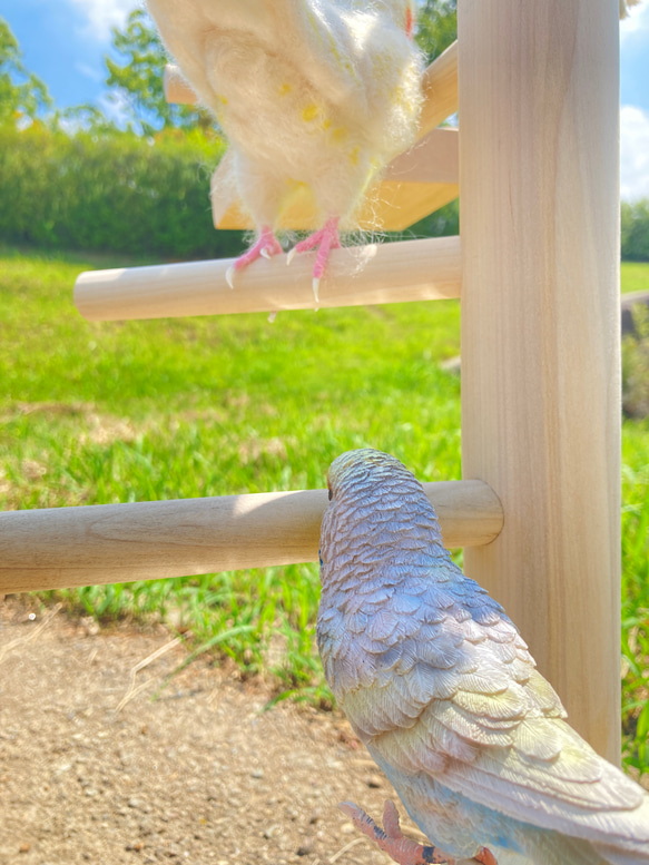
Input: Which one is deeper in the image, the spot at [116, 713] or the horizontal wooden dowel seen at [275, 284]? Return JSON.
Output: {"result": "spot at [116, 713]"}
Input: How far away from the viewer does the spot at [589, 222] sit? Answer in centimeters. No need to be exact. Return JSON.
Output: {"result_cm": 21}
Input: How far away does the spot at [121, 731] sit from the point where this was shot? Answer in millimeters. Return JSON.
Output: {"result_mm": 331}
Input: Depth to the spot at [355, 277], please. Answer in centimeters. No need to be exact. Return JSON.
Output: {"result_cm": 25}
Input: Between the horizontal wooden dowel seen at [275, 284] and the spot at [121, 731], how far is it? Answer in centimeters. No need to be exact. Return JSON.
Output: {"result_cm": 19}
